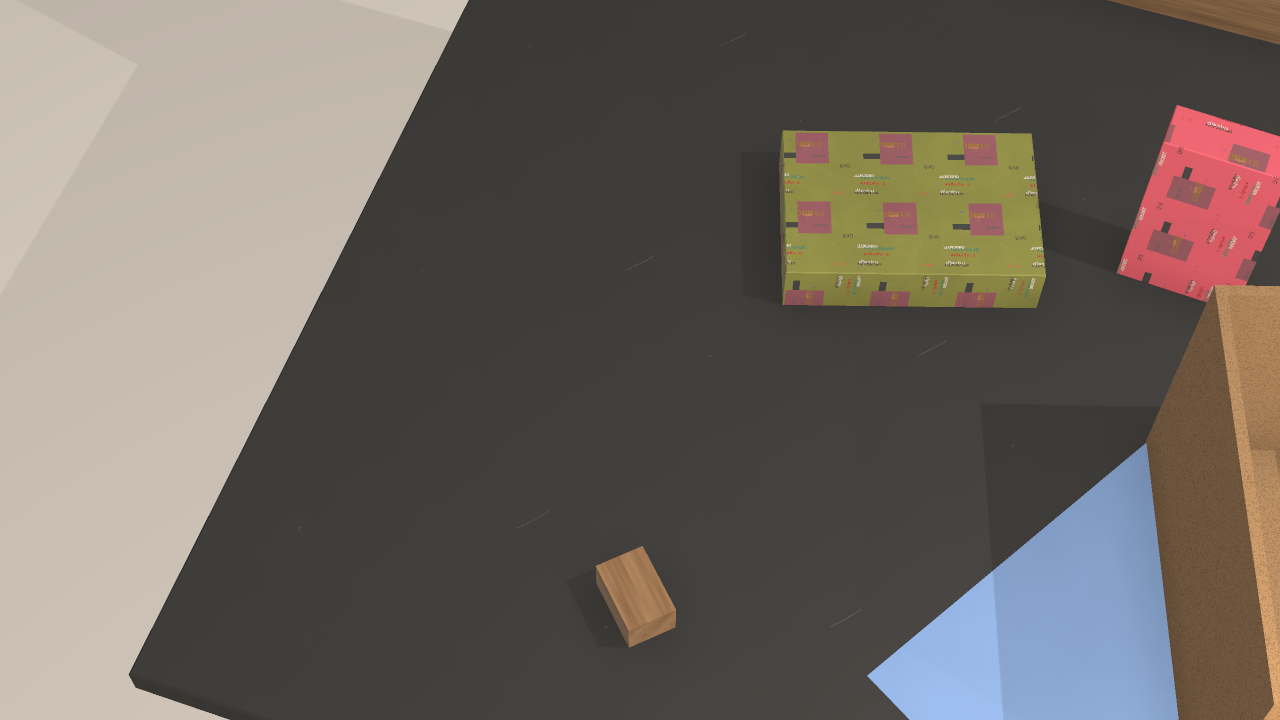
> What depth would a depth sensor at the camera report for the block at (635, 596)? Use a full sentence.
Looking through the camera, the block at (635, 596) is about 149 centimetres away.
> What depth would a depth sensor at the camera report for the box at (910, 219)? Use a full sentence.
Looking through the camera, the box at (910, 219) is about 164 centimetres away.
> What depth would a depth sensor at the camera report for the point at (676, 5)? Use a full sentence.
Looking through the camera, the point at (676, 5) is about 181 centimetres away.
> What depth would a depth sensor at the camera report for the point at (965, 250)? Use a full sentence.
Looking through the camera, the point at (965, 250) is about 163 centimetres away.
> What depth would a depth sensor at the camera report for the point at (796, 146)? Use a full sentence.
Looking through the camera, the point at (796, 146) is about 168 centimetres away.
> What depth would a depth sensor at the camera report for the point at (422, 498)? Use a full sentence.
Looking through the camera, the point at (422, 498) is about 157 centimetres away.
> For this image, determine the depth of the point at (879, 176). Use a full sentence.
The point at (879, 176) sits 166 centimetres from the camera.
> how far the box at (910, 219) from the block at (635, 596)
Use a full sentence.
The straight-line distance between the box at (910, 219) and the block at (635, 596) is 38 centimetres.
